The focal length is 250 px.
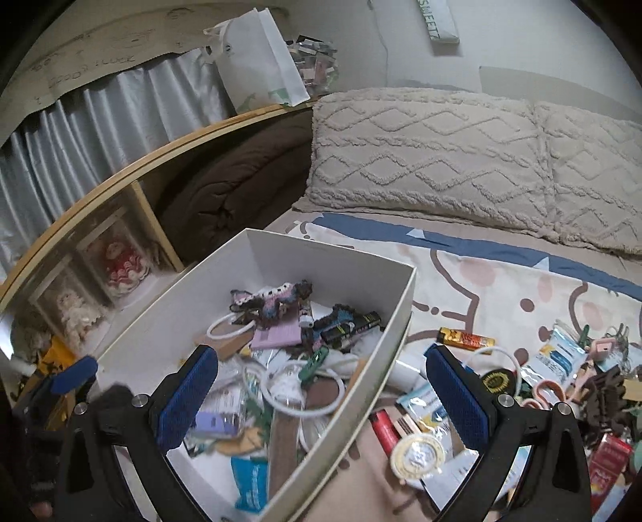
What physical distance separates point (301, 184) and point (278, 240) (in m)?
0.409

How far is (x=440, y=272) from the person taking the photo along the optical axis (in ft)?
1.188

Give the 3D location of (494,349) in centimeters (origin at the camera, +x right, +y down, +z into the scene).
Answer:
(20.7, 8.9, 23.7)

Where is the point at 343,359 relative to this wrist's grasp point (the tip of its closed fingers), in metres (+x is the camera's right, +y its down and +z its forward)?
(0.021, 0.055, 0.132)

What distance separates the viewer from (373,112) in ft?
1.750

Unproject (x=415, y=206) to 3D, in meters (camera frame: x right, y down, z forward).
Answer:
(0.214, -0.162, 0.531)

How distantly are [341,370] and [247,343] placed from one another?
5.22 inches

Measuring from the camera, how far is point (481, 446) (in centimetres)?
5.2

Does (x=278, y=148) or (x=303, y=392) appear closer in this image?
(x=303, y=392)

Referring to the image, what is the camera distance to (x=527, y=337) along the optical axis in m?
0.235

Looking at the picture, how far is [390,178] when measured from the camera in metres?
0.538

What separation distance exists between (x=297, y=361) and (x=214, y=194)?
1.289 ft

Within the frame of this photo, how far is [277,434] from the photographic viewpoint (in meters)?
0.184

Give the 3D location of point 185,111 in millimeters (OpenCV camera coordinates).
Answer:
(-487, -584, 632)

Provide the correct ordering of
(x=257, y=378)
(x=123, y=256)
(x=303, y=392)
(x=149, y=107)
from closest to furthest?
(x=303, y=392) → (x=257, y=378) → (x=123, y=256) → (x=149, y=107)

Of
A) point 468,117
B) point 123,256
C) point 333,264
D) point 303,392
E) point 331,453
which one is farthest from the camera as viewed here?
point 123,256

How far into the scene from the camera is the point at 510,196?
0.406m

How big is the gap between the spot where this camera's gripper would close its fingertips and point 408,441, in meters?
0.145

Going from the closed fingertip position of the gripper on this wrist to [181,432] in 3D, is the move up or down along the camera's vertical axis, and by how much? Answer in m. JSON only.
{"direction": "down", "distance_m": 0.019}

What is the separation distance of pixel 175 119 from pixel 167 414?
37.13 inches

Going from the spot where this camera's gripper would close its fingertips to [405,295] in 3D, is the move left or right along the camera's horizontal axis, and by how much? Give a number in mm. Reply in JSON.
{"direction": "right", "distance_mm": 72}

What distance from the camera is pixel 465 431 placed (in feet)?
0.211

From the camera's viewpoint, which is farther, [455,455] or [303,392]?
[303,392]

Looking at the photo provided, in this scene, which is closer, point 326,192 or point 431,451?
point 431,451

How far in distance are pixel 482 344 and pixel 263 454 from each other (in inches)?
11.02

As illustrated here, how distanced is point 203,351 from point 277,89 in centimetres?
76.7

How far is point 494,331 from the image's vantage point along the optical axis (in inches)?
10.42
